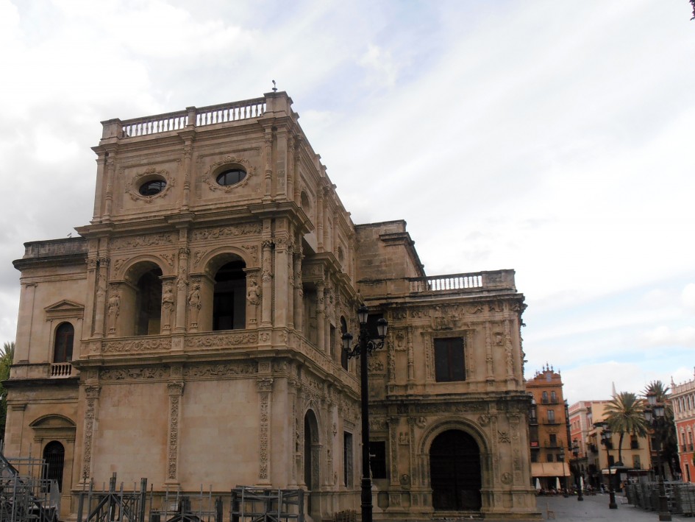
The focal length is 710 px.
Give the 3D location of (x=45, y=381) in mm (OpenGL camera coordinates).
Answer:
(-11819, -4687, -27816)

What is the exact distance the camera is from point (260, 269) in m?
23.7

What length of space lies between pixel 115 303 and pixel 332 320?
8664 mm

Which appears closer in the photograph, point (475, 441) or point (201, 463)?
point (201, 463)

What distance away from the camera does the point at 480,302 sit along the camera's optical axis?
3440cm

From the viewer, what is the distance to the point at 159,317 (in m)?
27.6

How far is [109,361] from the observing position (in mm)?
23903

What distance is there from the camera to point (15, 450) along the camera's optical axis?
27.2 meters

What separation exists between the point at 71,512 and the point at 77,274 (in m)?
9.80

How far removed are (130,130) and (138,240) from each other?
4565 mm

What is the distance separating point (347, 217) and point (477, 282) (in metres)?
7.21

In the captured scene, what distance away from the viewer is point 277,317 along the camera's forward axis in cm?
2294

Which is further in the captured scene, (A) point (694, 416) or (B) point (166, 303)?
(A) point (694, 416)

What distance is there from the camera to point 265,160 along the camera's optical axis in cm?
2482

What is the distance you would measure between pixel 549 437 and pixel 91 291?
2575 inches

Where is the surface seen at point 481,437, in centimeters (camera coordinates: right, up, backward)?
(624, -823, -3315)

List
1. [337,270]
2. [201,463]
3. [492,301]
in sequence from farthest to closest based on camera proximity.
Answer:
[492,301], [337,270], [201,463]

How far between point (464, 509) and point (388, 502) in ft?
11.4

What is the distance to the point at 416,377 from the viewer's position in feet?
113

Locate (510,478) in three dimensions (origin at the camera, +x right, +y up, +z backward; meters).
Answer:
(7.37, -9.82, -32.05)

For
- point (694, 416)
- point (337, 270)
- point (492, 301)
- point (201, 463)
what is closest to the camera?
point (201, 463)

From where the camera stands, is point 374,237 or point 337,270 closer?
point 337,270

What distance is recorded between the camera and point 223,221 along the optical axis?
80.4 ft
